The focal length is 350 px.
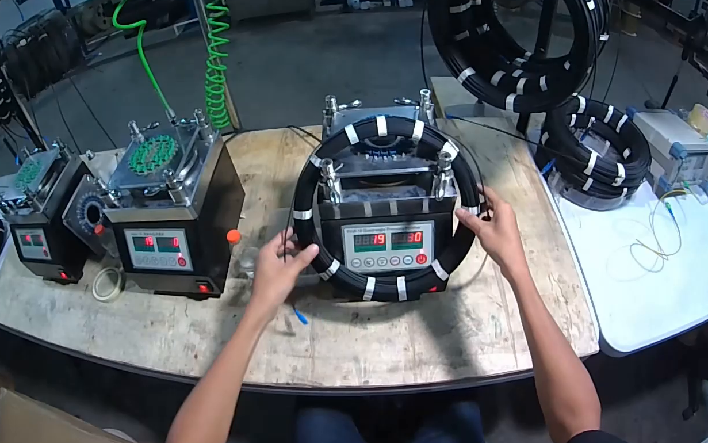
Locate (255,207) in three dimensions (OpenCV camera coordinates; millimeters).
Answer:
(-246, -34, 867)

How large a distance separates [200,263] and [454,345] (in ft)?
1.66

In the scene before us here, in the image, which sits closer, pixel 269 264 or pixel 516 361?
pixel 269 264

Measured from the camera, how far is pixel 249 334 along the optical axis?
46.7 cm

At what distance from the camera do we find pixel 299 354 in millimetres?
635

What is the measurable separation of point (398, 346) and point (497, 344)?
192 mm

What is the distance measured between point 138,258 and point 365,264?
463mm

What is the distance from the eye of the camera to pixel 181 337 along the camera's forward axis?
66.4 cm

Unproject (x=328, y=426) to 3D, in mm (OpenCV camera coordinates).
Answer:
(-51, 428, 647)

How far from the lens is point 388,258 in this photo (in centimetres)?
59.8

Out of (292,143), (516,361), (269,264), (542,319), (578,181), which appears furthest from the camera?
(292,143)

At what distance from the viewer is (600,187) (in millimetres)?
723

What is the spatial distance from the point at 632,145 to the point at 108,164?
1.56m

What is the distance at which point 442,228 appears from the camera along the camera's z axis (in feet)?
1.90

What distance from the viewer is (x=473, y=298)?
0.67 m

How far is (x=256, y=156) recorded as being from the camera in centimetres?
98.4

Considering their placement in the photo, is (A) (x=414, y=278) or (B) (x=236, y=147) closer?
(A) (x=414, y=278)

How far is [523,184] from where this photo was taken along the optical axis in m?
0.84

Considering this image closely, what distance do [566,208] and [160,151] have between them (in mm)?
972

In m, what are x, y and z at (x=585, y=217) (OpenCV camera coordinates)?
(0.619, -0.002, 0.800)

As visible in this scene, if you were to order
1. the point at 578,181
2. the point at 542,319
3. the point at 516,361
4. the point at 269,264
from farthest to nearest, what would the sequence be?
the point at 578,181, the point at 516,361, the point at 269,264, the point at 542,319

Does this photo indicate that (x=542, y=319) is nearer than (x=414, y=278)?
Yes

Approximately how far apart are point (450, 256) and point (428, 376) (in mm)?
224
